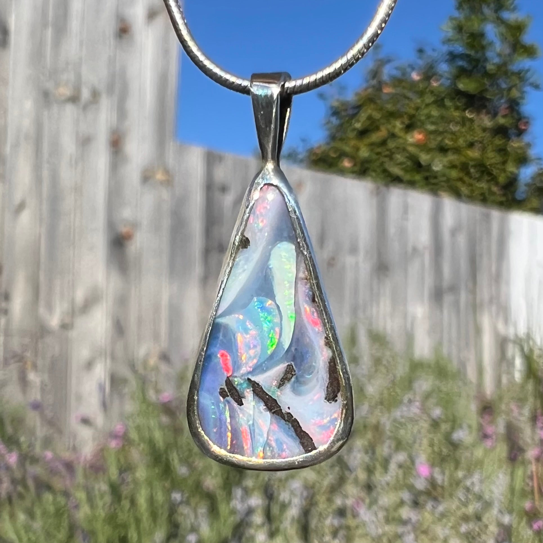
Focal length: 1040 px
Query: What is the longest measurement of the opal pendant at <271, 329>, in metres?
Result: 0.034 metres, roughly.
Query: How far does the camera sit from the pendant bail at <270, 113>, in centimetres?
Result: Approximately 8.5 centimetres.
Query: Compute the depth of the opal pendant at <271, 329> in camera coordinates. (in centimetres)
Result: About 9.1 centimetres.
